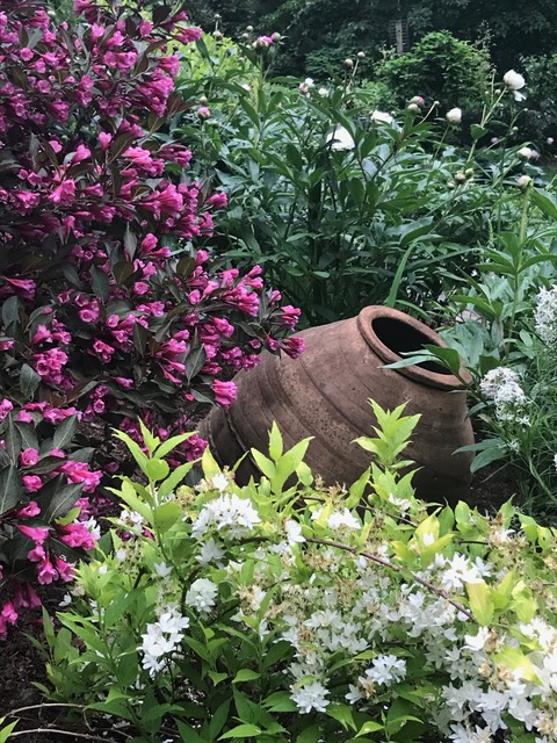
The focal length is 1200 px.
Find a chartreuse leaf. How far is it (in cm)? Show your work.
Location: (480, 603)
Opposite edges: (476, 583), (487, 626)
Span in the image = sqrt((487 - 476)^2 + (626 - 583)^2) = 44 px
Actual span: about 3.8 cm
Distance = focal length * actual span / span in the image = 1200 * 3.8 / 44 = 103.6 cm
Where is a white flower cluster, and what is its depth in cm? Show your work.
Location: (163, 640)
Opposite edges: (146, 669), (178, 610)
Span in the image = sqrt((178 - 146)^2 + (669 - 610)^2) = 67 px
Actual span: about 6.3 cm
Distance = focal length * actual span / span in the image = 1200 * 6.3 / 67 = 112.8 cm
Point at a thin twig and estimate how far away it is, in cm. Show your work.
Location: (396, 570)
Opposite edges: (308, 539), (472, 614)
Span in the image = sqrt((472 - 308)^2 + (614 - 539)^2) = 180 px
Actual span: about 16.9 cm
Distance = focal length * actual span / span in the image = 1200 * 16.9 / 180 = 112.7 cm
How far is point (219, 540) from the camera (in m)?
1.154
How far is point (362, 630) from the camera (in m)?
1.169
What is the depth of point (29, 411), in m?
1.508
